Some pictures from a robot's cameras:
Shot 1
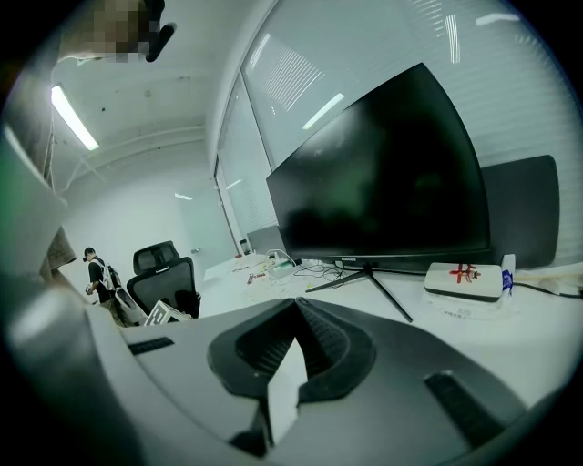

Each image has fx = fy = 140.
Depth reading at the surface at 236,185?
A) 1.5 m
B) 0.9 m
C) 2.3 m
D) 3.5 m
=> A)
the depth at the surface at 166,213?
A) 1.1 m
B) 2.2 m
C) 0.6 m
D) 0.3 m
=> B)
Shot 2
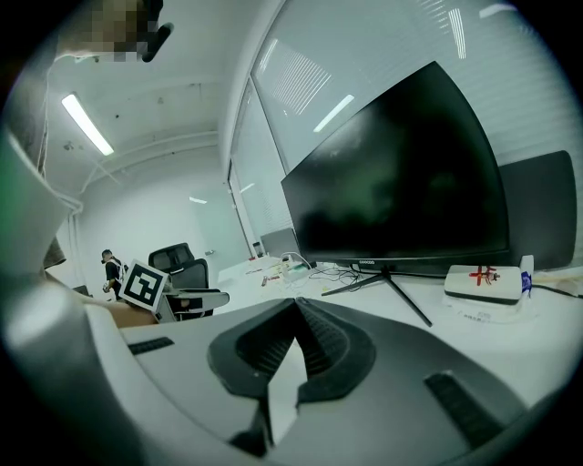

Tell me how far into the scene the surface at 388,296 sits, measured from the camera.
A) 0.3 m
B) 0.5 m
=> A)
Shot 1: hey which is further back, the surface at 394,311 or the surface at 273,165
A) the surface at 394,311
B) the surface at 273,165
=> B)
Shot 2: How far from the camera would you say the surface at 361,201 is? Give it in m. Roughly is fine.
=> 0.3 m
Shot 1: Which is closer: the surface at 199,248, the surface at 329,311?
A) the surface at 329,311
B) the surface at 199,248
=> A)
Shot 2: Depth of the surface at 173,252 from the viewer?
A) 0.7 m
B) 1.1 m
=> A)
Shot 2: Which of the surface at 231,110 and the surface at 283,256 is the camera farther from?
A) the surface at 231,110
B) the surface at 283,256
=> A)
